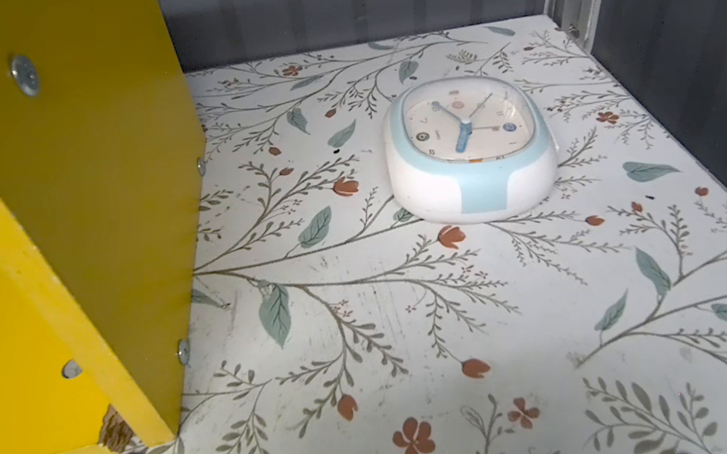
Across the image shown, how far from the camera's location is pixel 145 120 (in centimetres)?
24.4

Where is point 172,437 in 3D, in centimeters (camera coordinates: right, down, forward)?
(-7.5, 7.8, 21.7)

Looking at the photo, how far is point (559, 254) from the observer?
0.260 m

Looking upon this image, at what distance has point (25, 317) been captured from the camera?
25.5cm

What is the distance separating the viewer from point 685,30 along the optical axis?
1.127 feet

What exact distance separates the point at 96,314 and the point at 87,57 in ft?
0.280

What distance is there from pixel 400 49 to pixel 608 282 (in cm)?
25.8

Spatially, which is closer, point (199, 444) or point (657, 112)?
point (199, 444)

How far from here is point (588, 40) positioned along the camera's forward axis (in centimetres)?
46.0

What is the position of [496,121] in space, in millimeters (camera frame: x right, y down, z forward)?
(80, -59, 295)

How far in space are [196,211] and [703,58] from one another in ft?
1.159

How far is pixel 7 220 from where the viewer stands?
0.133 meters

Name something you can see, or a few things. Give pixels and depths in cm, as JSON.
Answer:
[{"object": "white clock", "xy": [467, 158], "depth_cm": 27.6}]

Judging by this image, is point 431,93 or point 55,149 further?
point 431,93

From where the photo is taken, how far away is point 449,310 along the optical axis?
9.69 inches

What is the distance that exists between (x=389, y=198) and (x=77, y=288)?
177 millimetres

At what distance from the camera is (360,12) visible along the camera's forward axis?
451 mm

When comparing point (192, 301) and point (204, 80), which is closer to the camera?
point (192, 301)
